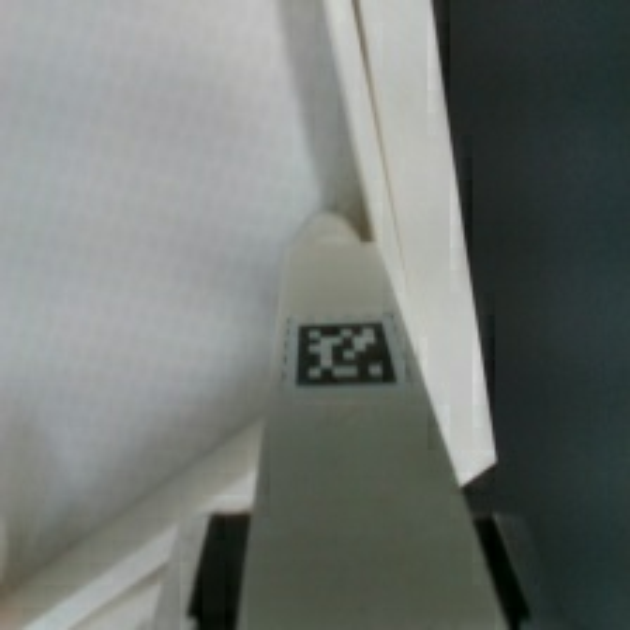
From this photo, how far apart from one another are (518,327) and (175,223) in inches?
5.35

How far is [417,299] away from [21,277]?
14.4 cm

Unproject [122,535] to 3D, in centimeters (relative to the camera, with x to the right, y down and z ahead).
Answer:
(-7.6, 4.9, 17.2)

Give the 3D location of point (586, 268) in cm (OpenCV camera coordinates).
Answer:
(10.6, -0.9, 17.6)

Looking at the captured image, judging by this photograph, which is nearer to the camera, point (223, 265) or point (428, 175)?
point (428, 175)

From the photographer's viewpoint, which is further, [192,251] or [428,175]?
[192,251]

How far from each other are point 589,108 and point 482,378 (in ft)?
0.240

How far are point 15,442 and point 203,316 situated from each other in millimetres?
80

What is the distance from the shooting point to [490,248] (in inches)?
6.83

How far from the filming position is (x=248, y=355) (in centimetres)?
17.3

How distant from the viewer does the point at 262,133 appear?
160 mm

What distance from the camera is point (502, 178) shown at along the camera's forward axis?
0.169 m

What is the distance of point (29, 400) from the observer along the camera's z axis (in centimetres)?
17.3

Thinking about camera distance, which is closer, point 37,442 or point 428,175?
point 428,175

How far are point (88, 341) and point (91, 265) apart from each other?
17 millimetres

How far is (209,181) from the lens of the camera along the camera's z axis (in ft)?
0.532

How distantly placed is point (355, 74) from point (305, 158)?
0.110ft

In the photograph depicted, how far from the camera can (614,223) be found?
0.174 meters

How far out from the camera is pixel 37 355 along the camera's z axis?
170 mm

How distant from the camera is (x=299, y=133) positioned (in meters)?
0.161

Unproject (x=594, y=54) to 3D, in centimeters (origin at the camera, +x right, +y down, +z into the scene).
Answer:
(10.1, -5.3, 16.3)
